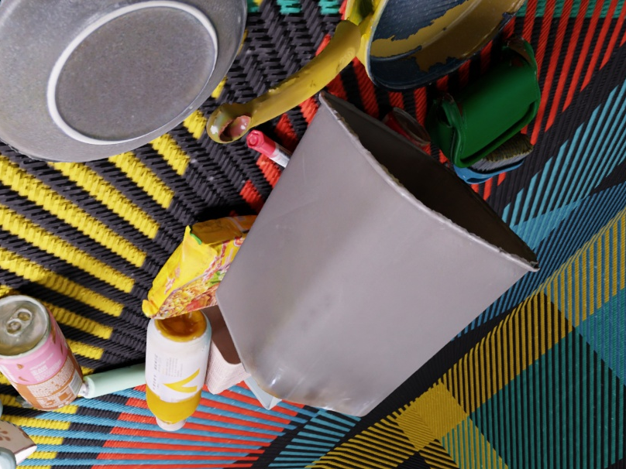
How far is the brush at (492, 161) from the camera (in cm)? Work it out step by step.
Edge pixels: (461, 179), (531, 144)
Actual size across the line of sight ≈ 10.7 cm
Size in the image = √((531 - 461)² + (179 - 144)²) = 78 px
Focal length ≈ 710 px
Depth = focal length × actual size / size in the image = 710 × 10.7 / 78 = 97.4 cm
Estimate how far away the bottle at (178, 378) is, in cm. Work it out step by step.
Edge pixels: (181, 314), (175, 430)
Actual size across the line of sight ≈ 13.4 cm
Size in the image = √((181 - 175)² + (430 - 314)²) = 116 px
Depth = focal length × actual size / size in the image = 710 × 13.4 / 116 = 82.0 cm
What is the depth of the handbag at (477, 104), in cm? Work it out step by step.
Edge pixels: (432, 143), (535, 59)
Actual size across the line of sight ≈ 14.7 cm
Size in the image = √((535 - 432)² + (143 - 59)²) = 133 px
Depth = focal length × actual size / size in the image = 710 × 14.7 / 133 = 78.5 cm
